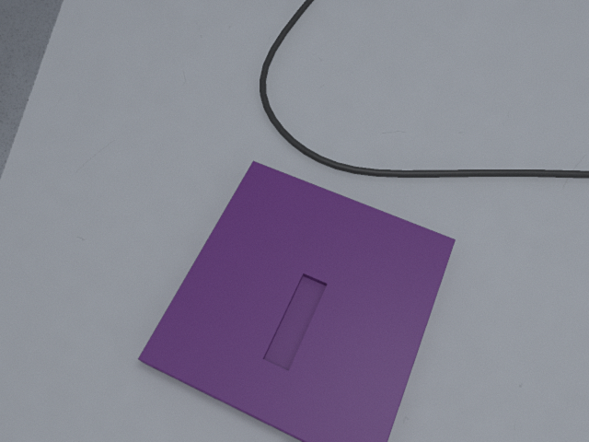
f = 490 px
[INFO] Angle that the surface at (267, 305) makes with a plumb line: 90°
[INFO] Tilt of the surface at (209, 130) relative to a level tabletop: 0°
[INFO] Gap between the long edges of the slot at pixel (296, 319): 1.4 cm
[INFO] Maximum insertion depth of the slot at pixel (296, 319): 0.5 cm
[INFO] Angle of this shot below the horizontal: 64°
